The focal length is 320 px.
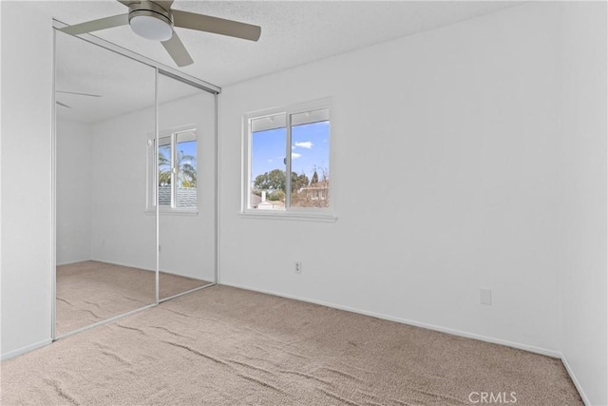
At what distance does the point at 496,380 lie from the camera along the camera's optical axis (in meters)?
1.93

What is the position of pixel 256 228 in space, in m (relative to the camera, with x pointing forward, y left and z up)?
(3.74, 0.56, -0.30)

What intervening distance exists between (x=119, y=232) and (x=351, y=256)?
2.28 metres

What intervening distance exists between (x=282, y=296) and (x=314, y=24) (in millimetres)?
2710

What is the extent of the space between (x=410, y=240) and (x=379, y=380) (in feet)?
4.04

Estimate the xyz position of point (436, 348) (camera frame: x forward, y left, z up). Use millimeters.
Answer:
(2346, -985, -1081)

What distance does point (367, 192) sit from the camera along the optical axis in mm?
2996

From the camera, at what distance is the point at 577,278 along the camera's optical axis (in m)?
1.86

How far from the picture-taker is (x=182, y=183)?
11.7 ft

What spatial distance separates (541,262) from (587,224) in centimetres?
68

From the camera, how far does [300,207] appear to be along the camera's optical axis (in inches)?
138

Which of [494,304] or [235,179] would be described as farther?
[235,179]

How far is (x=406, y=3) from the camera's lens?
233 centimetres

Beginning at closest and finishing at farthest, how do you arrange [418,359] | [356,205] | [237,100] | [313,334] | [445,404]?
[445,404]
[418,359]
[313,334]
[356,205]
[237,100]

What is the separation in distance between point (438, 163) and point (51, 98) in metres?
3.13

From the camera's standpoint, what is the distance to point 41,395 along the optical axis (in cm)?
178

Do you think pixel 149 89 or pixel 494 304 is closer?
pixel 494 304

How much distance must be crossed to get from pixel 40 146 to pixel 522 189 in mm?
3615

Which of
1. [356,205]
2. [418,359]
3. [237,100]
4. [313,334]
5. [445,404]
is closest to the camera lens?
[445,404]

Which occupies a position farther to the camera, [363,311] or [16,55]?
[363,311]

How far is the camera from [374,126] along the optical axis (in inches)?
116

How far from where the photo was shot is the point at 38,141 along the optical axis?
7.77 feet

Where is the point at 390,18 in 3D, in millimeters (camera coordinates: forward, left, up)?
(2529, -697, 1478)
